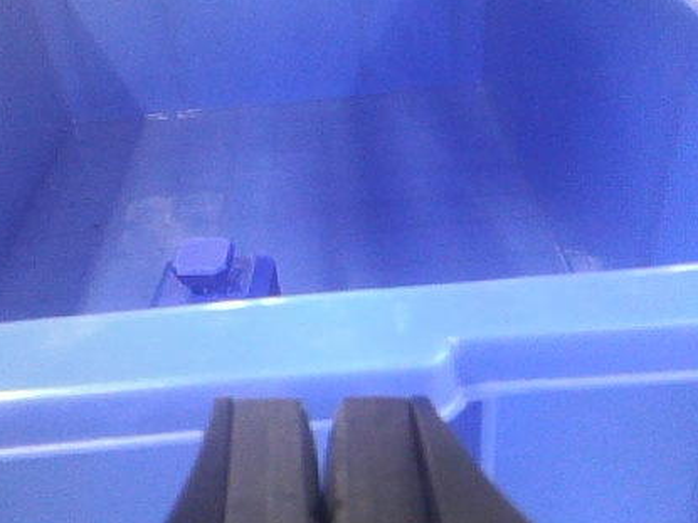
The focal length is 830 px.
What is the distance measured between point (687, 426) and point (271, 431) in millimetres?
113

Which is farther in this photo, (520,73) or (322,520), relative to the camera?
(520,73)

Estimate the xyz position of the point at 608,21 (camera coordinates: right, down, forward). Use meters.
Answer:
(0.106, -0.098, 0.341)

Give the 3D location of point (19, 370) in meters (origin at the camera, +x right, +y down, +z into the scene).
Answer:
(-0.059, 0.019, 0.148)

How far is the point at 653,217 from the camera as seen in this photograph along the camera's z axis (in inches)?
12.27

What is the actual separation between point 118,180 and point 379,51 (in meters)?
0.204

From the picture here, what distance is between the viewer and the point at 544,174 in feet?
1.496

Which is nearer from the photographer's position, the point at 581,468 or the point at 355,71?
the point at 581,468

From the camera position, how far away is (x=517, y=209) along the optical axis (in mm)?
465

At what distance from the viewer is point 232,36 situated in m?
0.578

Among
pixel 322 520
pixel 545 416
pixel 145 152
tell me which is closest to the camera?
pixel 322 520

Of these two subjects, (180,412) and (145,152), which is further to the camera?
(145,152)

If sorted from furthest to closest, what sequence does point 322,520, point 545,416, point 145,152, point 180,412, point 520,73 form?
point 145,152 > point 520,73 > point 545,416 > point 180,412 > point 322,520

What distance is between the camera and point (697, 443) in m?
0.184

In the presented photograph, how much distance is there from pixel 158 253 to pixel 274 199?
7.9 cm

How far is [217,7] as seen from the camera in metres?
0.566

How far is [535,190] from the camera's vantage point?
473 mm

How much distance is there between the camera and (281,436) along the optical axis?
9.9 cm

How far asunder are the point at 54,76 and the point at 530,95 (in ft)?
1.087

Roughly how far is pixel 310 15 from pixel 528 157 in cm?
19.2

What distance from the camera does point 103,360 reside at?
14.8 centimetres

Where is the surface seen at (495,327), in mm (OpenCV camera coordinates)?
(26, 12, 151)

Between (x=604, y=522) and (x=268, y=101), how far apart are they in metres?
0.457
